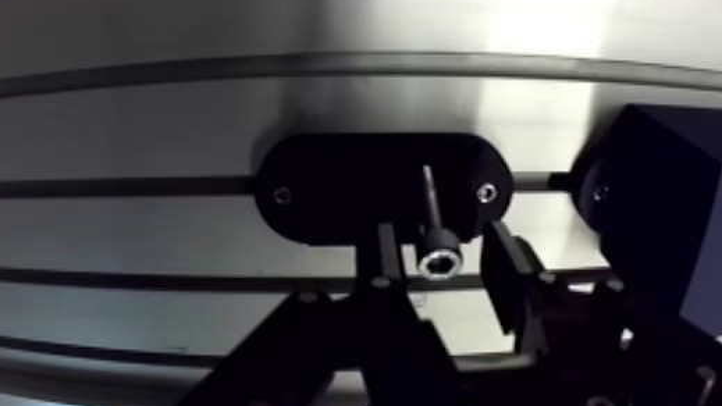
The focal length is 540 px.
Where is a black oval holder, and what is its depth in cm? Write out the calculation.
Pixel: (331, 189)
Endpoints: (252, 190), (514, 187)
Size in pixels = √((514 - 252)² + (190 - 187)²) = 262 px
Actual size ≈ 10.6 cm
Depth = focal length · actual size / size in pixels = 540 · 10.6 / 262 = 21.8 cm
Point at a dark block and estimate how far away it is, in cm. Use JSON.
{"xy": [721, 203], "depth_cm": 14.6}
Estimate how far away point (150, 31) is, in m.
0.19
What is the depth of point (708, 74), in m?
0.20
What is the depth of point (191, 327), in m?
0.25
